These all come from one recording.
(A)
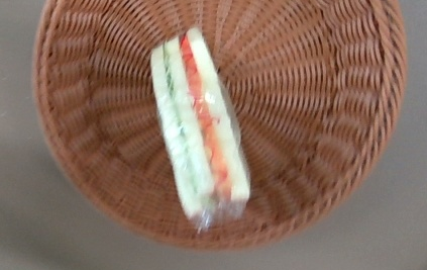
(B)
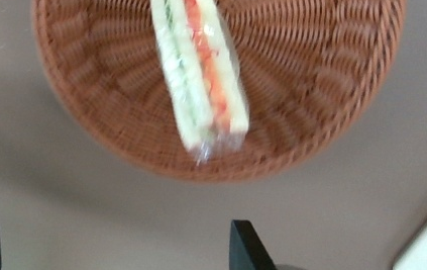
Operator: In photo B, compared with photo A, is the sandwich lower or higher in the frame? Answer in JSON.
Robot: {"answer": "higher"}
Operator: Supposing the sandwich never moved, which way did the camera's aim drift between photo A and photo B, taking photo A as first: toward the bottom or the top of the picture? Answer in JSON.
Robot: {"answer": "the bottom"}
